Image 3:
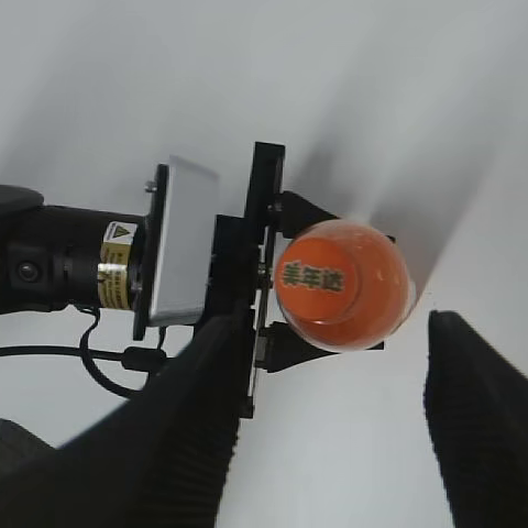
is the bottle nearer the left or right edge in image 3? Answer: right
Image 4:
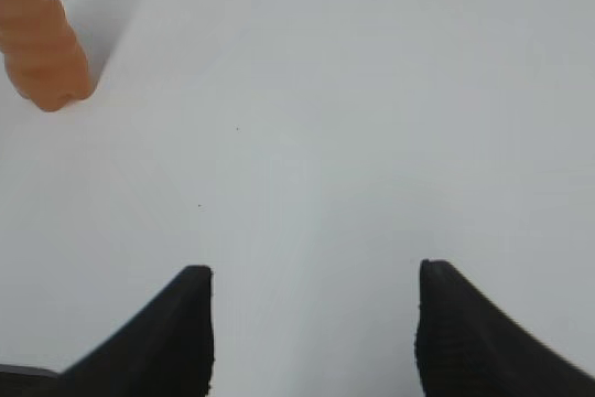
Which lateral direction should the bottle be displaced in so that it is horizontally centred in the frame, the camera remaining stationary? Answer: right
